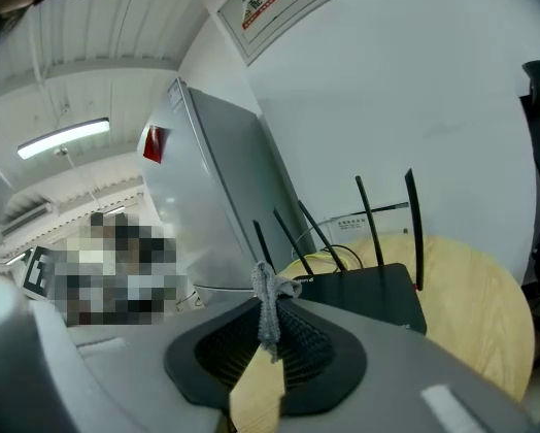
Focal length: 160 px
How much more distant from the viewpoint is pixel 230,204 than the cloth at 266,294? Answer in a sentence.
Depth difference is 15.3 inches.

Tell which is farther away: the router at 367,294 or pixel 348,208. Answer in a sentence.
The more distant is pixel 348,208.

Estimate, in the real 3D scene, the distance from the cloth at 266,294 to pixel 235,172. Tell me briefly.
Best guess: 20.4 inches.

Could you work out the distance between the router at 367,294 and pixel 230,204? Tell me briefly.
Somewhere around 16.9 inches.

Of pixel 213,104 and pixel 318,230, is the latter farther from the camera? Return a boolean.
false

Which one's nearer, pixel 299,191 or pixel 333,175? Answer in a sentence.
Pixel 333,175 is nearer the lens.

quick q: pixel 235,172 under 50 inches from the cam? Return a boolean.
true

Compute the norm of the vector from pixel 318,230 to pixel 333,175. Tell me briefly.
About 11.6 inches, straight-line.

